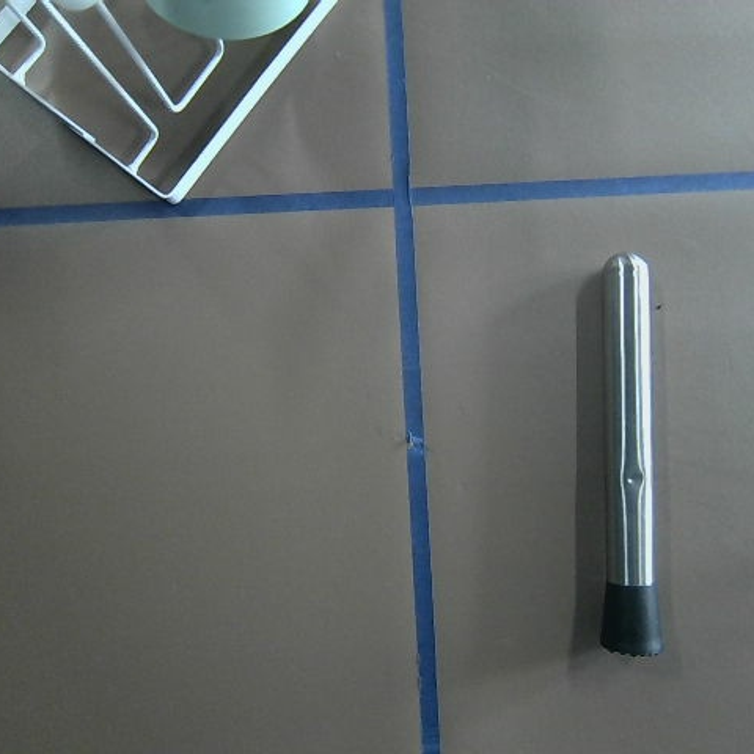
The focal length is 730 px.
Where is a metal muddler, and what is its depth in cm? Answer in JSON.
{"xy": [632, 621], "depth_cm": 37.6}
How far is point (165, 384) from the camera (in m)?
0.394
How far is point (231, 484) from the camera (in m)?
0.394
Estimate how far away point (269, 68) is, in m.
0.388
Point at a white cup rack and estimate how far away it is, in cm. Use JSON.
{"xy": [157, 95], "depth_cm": 37.6}
